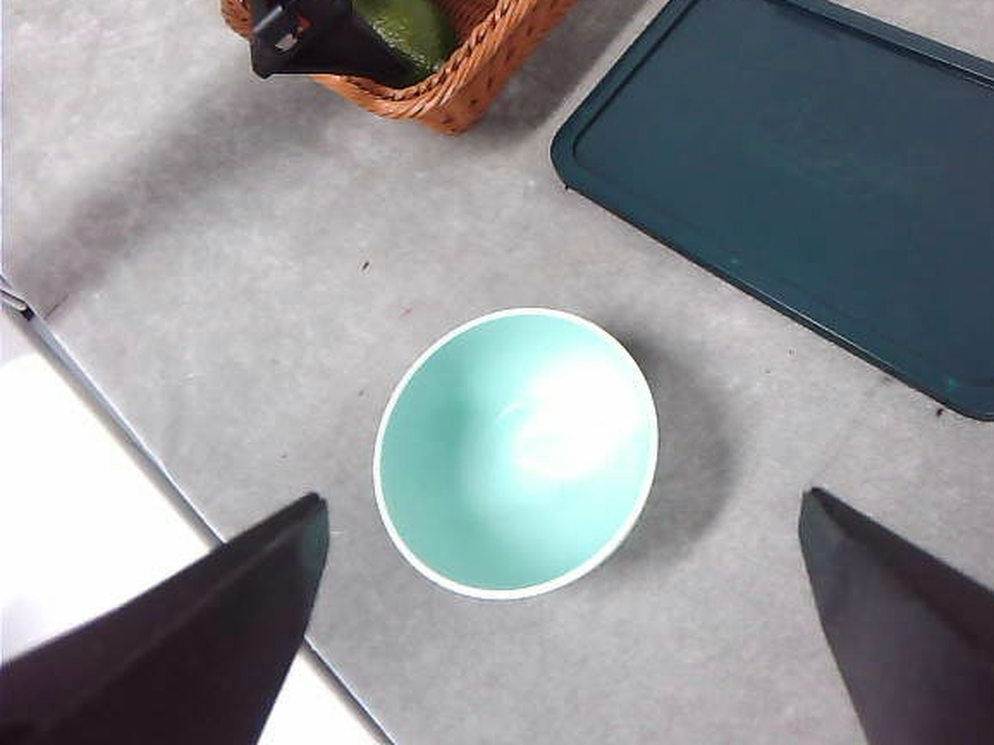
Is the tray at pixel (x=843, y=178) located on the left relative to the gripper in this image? no
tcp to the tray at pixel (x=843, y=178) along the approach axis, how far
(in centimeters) roughly 27.9 cm
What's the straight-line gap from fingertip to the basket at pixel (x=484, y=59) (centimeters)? roughly 32.6 cm
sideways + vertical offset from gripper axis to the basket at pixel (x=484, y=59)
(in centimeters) left: 4.1 cm / up: 5.7 cm
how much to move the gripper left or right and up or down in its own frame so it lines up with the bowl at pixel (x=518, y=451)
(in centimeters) left: 2.2 cm / down: 11.7 cm
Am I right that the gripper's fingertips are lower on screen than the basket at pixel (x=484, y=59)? yes
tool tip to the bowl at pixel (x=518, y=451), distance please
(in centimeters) roughly 25.1 cm
